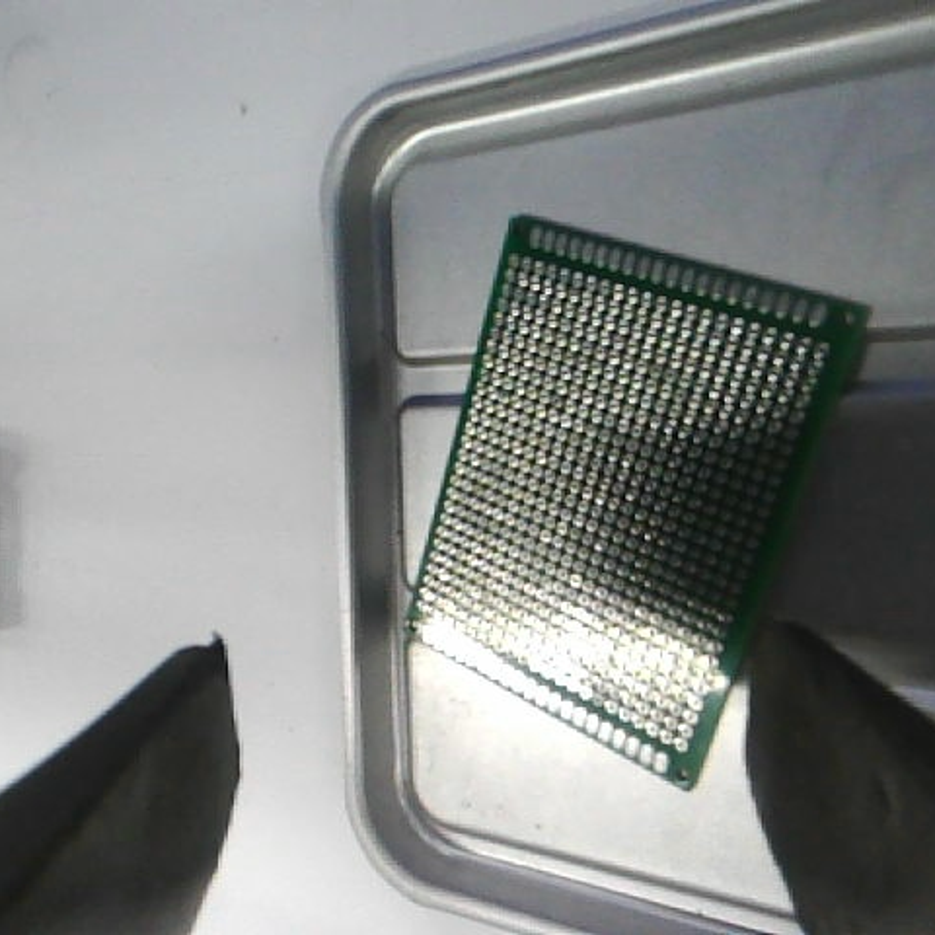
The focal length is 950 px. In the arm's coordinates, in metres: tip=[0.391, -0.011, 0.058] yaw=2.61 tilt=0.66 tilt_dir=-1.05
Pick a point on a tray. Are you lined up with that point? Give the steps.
Tray: pixel (881, 154)
Spot straight below the gripper: (652, 621)
Gap right in the image ≈ 0.036 m
Gap up in the image ≈ 0.070 m
Image right, in the arm's axes = (cos(yaw), sin(yaw)) = (cos(2.61), sin(2.61)) = (-0.862, 0.507)
Image up, in the arm's axes = (-sin(yaw), cos(yaw)) = (-0.507, -0.862)
Move = gap right × image right + gap up × image up = 0.036 × (-0.862, 0.507) + 0.070 × (-0.507, -0.862) = (-0.067, -0.042) m
Target = tip + move = (0.391, -0.011) + (-0.067, -0.042) = (0.324, -0.053) m
Length of the move = √((-0.067)² + (-0.042)²) = 0.079 m
Lined up (within 0.02 m)? 0.079 ≥ 0.02, so no
